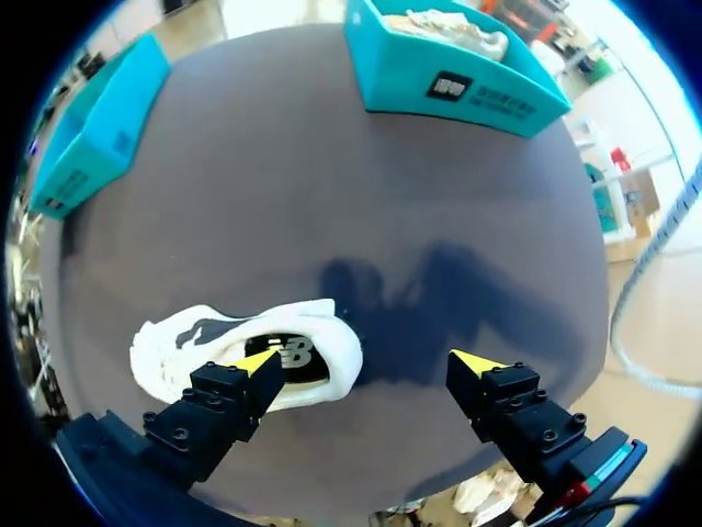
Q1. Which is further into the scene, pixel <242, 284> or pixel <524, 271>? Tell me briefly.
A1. Looks like pixel <524, 271>.

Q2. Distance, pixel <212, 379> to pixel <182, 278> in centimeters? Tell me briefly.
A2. Just about 23.0 cm.

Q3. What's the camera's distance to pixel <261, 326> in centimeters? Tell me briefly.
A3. Close to 15.9 cm.

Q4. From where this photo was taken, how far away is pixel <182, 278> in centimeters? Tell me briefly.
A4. Depth: 21.9 cm.

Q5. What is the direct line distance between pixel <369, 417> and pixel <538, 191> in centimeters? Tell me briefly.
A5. It's about 47.1 cm.

